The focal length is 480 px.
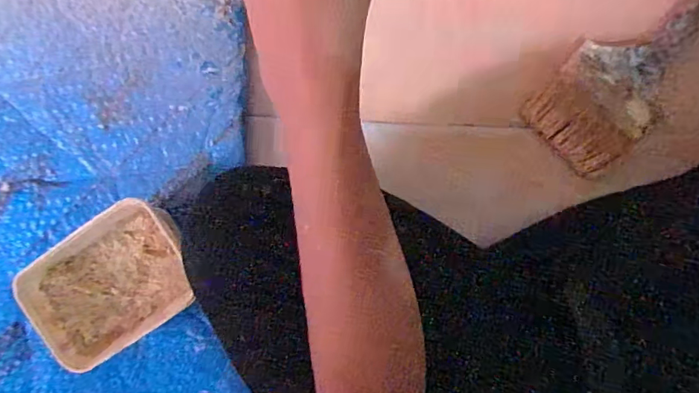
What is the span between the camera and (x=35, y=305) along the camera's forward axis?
470mm

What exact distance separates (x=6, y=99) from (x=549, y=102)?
1.809ft

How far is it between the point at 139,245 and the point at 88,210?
80mm

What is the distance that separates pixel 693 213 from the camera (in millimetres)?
437

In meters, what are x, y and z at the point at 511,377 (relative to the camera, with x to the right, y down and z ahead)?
(0.148, 0.167, 0.443)

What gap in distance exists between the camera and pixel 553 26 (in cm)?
46.8

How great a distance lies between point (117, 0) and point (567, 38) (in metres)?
0.43

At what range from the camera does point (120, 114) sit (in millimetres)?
485

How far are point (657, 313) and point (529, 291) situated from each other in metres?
0.11

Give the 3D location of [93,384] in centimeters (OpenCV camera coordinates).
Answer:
(-29.6, 21.8, 52.3)

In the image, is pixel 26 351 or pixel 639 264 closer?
pixel 639 264

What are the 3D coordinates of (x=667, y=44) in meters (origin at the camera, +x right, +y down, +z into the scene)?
(0.281, -0.134, 0.446)

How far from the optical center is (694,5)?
0.45m

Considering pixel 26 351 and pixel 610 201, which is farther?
pixel 26 351

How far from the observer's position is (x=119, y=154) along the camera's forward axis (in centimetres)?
49.1

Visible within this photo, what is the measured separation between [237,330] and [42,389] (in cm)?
25.3

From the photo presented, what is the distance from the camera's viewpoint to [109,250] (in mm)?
491

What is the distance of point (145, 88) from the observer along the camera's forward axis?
481 mm

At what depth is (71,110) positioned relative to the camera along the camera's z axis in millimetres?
489

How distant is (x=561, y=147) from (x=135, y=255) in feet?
1.44
